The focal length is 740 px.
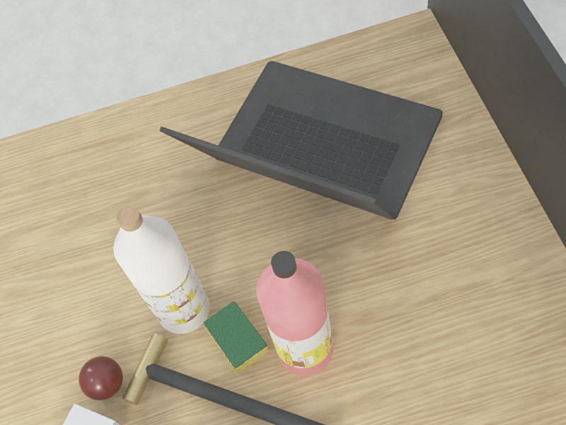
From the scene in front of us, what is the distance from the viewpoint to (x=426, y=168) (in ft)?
4.248

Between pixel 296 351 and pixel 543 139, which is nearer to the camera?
pixel 296 351

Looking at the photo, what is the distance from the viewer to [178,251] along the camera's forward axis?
1.022 meters

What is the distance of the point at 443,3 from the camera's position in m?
1.397

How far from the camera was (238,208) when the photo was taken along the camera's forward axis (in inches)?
51.08

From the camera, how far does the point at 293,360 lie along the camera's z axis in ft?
3.531

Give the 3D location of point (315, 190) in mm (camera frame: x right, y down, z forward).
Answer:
(54, -37, 1214)

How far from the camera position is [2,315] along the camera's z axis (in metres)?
1.245

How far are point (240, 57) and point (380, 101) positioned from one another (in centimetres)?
121.3

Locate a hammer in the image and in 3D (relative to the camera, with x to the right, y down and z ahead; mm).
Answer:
(201, 389), at (-124, 267, 1116)

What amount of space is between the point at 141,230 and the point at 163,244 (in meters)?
0.043

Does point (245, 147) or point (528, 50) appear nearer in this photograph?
point (528, 50)

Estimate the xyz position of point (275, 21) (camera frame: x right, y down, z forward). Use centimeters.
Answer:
(-2.6, -66.0, 255.3)

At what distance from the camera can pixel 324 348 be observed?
1072 mm

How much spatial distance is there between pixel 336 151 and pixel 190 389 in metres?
0.488

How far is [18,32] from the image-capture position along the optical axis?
2669 mm

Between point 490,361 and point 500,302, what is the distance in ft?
0.322

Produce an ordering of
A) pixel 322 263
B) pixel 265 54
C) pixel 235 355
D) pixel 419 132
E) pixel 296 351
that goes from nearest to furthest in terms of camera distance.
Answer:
1. pixel 296 351
2. pixel 235 355
3. pixel 322 263
4. pixel 419 132
5. pixel 265 54
